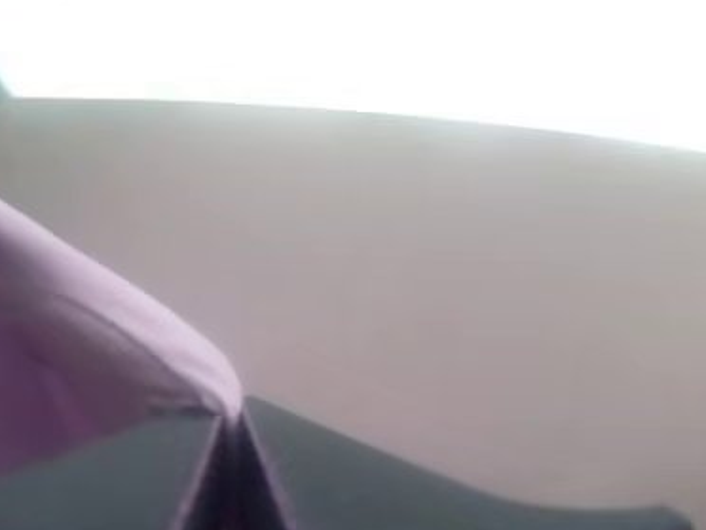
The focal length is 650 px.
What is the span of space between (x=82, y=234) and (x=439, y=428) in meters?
0.366

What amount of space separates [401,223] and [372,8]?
25.7cm

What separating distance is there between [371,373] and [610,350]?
131 millimetres

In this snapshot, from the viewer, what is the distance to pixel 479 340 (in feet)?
1.130

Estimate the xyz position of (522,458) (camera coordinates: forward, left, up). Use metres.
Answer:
(0.301, -0.085, -0.093)

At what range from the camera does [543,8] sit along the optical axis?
46.9 centimetres

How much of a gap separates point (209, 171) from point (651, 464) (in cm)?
38.7

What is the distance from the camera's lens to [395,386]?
0.348m

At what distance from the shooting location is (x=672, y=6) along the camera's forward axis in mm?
409

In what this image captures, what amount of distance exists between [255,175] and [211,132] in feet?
0.276

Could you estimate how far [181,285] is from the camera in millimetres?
453

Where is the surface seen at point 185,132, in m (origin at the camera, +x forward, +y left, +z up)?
(0.553, 0.146, 0.118)

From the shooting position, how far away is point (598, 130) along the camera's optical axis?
0.387m

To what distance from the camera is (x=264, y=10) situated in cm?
63.3

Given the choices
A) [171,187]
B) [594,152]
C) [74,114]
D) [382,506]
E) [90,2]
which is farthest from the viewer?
[90,2]

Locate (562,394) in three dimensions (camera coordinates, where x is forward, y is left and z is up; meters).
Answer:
(0.310, -0.106, -0.064)

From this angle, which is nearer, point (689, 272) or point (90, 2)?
point (689, 272)

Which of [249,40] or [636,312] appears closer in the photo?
[636,312]

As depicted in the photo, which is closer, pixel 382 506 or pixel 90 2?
pixel 382 506

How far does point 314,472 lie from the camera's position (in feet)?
0.202

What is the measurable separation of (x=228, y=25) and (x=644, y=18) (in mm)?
447

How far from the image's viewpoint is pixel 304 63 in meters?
0.546

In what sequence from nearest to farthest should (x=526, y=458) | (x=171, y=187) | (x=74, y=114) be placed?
(x=526, y=458) < (x=171, y=187) < (x=74, y=114)
